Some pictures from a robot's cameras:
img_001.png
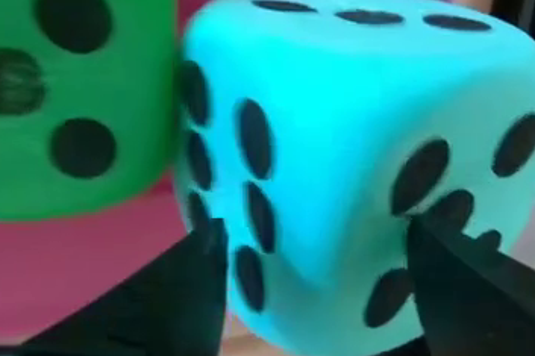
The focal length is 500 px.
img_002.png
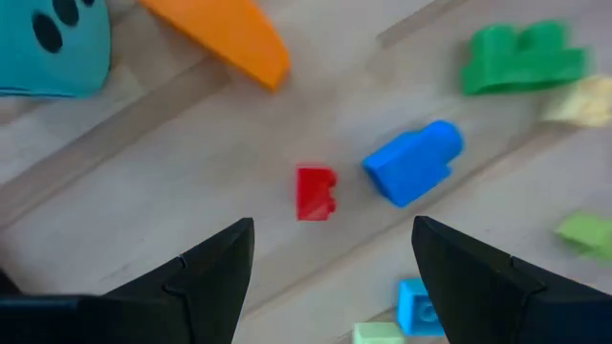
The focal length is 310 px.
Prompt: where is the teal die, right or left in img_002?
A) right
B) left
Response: B)

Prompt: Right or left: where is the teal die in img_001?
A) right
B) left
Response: A)

